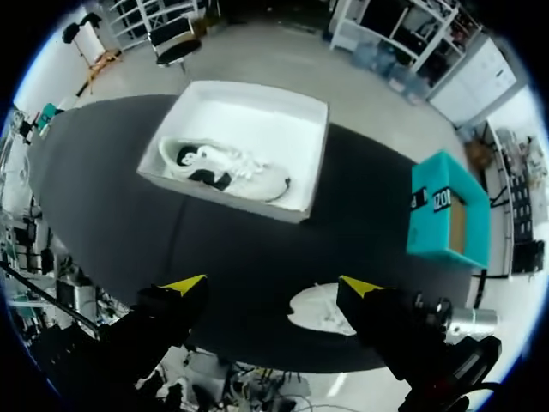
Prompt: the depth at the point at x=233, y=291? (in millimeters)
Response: 372mm

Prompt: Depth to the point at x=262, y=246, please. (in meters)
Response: 0.395m

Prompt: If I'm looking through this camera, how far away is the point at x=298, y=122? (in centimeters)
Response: 45.7cm

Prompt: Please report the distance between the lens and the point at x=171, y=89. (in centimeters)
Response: 132.2cm

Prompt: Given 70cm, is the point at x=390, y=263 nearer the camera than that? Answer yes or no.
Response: yes

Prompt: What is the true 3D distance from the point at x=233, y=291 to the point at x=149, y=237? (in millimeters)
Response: 254mm

